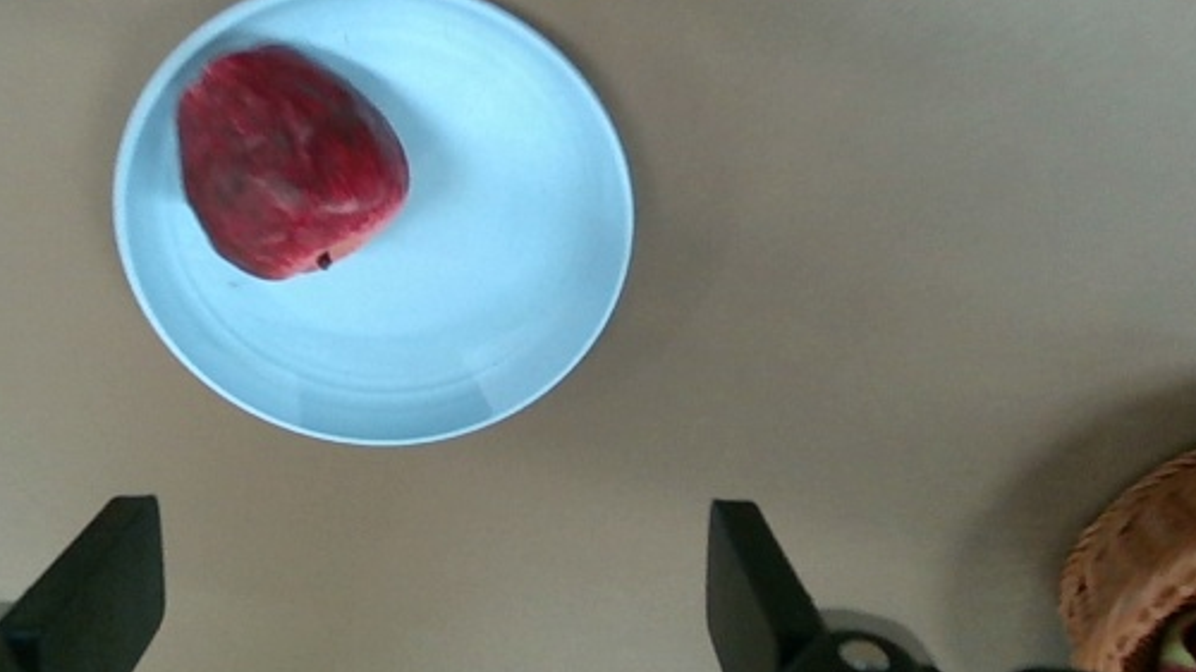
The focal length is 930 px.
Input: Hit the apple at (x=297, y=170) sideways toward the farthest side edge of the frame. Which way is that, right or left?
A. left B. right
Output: B
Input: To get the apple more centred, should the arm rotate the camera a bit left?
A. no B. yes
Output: B
